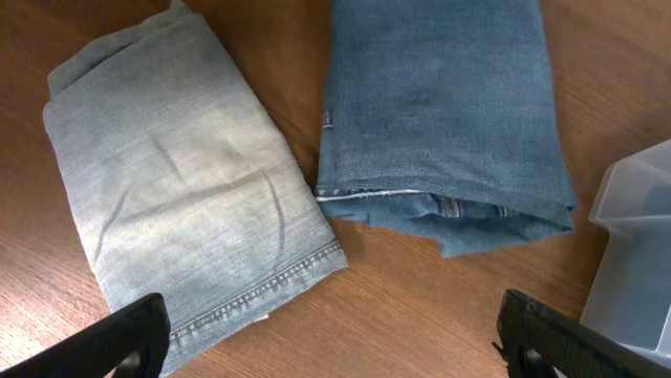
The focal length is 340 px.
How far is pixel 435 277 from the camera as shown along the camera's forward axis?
288 mm

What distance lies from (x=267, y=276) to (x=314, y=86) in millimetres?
174

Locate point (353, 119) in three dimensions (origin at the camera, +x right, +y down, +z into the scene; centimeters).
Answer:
(1.2, -5.2, 24.8)

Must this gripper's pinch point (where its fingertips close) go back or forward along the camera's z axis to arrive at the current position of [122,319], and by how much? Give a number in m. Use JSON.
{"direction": "back", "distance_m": 0.019}

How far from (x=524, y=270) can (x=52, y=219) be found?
403 millimetres

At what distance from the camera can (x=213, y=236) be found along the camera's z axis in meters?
0.247

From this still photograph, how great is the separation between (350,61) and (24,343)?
335 mm

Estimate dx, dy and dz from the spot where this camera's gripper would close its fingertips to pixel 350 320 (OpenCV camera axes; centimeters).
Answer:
(1.2, 7.4, 18.4)

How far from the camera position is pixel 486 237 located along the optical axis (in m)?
0.272

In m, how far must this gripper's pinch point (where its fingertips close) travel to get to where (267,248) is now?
0.165

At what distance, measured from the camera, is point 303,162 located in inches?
11.88

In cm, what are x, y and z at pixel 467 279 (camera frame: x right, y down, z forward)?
(11.1, 7.6, 28.9)

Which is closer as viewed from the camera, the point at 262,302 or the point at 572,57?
the point at 262,302

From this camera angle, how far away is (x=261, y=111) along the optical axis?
0.277m

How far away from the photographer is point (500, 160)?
248mm

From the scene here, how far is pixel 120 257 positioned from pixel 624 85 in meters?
0.465

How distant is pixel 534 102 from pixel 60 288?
0.406m

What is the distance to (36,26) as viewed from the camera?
313mm

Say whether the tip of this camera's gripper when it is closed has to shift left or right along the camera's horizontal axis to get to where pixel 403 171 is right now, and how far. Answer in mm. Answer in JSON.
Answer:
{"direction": "right", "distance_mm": 47}

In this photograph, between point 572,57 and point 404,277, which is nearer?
point 404,277

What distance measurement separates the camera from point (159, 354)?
9.1 centimetres

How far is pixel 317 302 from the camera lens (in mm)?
281

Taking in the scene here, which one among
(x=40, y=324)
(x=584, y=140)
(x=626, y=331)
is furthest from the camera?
(x=584, y=140)

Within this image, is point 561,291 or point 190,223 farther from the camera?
point 561,291

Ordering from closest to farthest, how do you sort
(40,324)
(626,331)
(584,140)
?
(626,331)
(40,324)
(584,140)

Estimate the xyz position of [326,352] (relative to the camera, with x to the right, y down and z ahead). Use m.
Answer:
(-0.008, 0.131, 0.275)

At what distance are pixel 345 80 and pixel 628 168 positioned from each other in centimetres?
25.2
